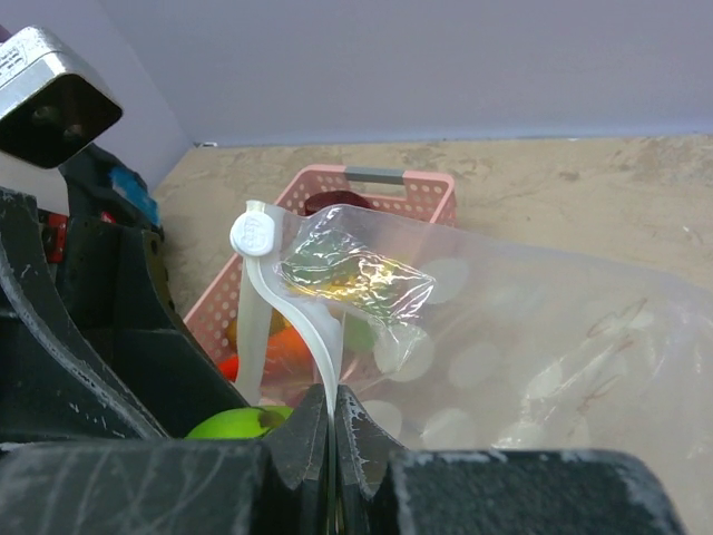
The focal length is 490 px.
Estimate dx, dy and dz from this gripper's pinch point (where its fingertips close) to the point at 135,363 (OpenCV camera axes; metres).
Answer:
(-0.090, 0.005, 0.063)

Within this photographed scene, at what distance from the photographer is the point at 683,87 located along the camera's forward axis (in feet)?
1.765

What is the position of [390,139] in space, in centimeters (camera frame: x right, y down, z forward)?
(5.2, -19.7, 75.5)

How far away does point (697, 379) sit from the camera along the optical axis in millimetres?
382

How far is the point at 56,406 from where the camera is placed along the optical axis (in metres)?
0.138

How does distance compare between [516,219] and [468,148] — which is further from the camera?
[468,148]

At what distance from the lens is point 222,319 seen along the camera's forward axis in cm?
53.3

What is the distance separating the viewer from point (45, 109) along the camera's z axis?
6.75 inches

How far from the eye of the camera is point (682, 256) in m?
0.458

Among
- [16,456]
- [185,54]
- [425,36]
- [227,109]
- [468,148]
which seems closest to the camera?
[16,456]

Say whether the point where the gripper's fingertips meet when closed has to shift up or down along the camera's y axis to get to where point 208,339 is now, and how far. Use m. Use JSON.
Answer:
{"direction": "down", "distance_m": 0.040}

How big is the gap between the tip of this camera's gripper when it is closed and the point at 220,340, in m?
0.415

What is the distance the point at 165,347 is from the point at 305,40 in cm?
58.9

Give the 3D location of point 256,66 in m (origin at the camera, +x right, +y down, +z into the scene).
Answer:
(-0.157, -0.315, 0.754)

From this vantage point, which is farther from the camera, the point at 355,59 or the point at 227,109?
the point at 227,109

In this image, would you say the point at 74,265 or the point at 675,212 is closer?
the point at 74,265

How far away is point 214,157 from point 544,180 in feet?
1.924

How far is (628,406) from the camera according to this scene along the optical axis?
1.255 feet

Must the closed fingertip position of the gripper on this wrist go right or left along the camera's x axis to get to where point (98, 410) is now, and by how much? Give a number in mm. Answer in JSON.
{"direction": "left", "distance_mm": 68}

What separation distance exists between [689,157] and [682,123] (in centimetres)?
6.2

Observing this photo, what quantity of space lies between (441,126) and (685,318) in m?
0.407

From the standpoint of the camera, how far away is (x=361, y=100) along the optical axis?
0.725m

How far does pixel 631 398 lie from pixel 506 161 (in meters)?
0.338

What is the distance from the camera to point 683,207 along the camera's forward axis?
492 mm

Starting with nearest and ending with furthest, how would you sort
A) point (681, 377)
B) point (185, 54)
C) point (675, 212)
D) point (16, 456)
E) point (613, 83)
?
point (16, 456) → point (681, 377) → point (675, 212) → point (613, 83) → point (185, 54)

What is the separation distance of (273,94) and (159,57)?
223mm

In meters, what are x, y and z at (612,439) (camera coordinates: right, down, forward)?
(0.195, 0.132, 0.373)
